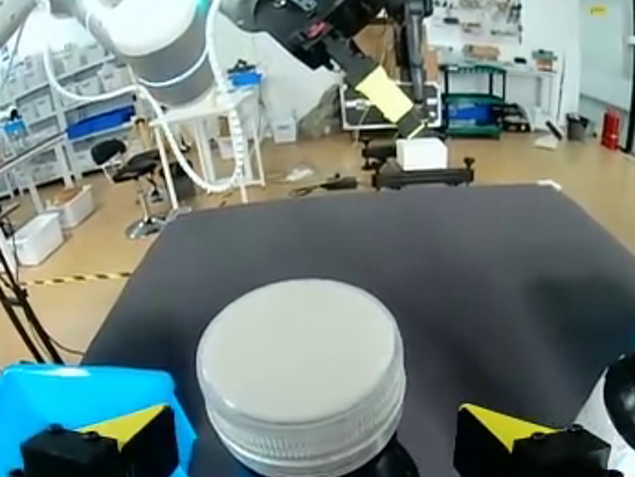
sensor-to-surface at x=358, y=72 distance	0.27 m
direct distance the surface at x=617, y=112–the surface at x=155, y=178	4.59 m
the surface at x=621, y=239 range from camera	1.78 m
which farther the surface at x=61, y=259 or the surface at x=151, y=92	The surface at x=61, y=259
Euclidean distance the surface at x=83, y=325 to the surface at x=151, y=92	1.59 m
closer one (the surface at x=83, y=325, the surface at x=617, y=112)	The surface at x=83, y=325
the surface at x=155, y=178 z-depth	2.73 m
